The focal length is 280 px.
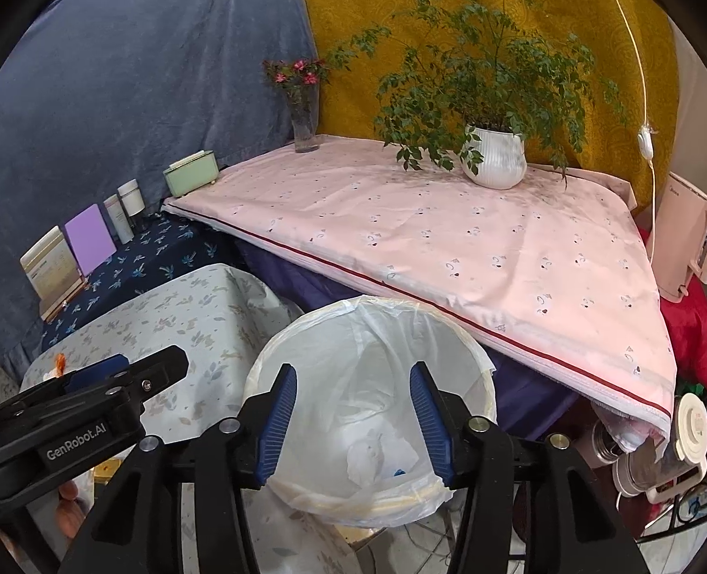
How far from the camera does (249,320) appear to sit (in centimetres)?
45.1

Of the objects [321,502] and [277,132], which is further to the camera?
[277,132]

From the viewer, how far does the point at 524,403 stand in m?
0.52

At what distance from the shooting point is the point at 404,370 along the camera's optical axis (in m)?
0.39

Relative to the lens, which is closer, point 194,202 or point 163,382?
point 163,382

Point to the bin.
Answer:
[443,334]

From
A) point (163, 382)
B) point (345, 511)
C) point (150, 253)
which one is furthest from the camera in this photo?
point (150, 253)

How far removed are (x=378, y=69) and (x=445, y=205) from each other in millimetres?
660

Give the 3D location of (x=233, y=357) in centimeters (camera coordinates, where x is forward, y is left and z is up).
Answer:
(32.2, 14.8, -8.5)

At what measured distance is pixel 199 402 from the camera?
0.27 m

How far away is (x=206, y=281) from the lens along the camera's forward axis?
46.1 centimetres

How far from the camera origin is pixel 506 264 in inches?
13.65

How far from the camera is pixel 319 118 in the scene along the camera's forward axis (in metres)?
1.09

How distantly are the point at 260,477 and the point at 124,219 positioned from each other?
1143mm

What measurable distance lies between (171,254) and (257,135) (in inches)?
26.77

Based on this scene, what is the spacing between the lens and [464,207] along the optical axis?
495 mm

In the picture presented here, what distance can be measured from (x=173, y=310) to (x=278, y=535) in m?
0.38

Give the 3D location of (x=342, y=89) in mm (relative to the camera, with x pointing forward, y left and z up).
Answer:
(927, 44, 781)
